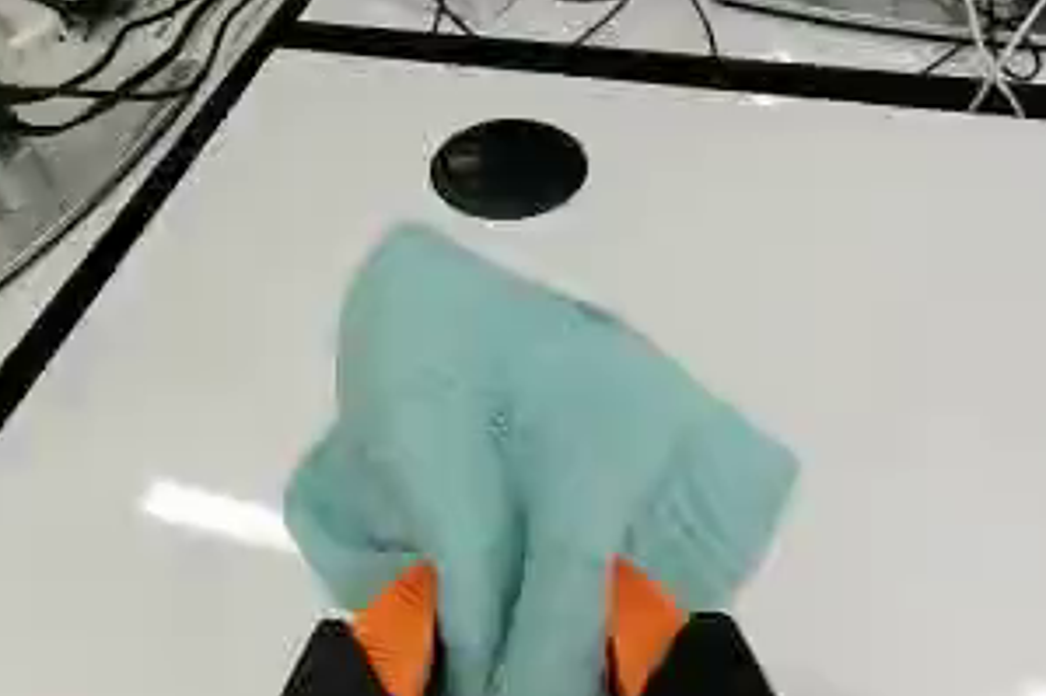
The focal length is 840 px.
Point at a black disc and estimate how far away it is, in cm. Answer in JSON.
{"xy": [505, 169], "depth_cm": 46.5}
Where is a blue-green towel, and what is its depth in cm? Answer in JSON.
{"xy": [516, 445], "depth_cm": 17.7}
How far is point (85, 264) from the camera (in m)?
0.51
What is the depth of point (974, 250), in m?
0.42
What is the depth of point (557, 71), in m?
0.54
